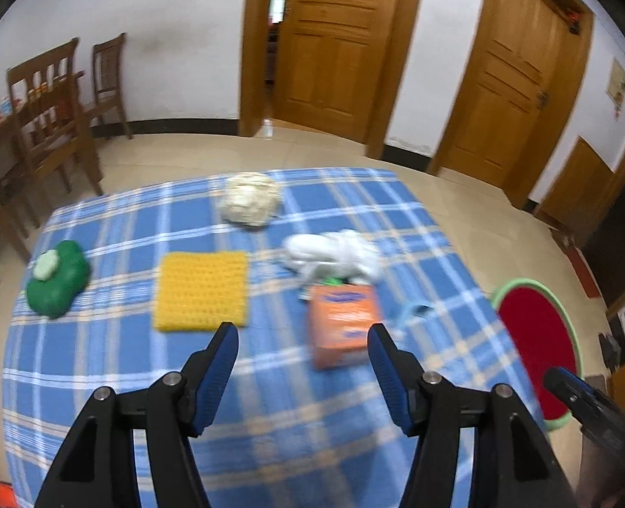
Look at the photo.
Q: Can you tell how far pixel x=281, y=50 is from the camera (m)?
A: 1.469 metres
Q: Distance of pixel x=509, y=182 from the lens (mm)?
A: 1713 millimetres
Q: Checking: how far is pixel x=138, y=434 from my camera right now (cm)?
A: 12.3 centimetres
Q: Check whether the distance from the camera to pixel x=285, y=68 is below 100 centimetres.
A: no
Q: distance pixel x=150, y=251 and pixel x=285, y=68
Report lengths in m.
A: 1.922 metres
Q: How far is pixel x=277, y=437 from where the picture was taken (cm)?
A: 14.6 centimetres
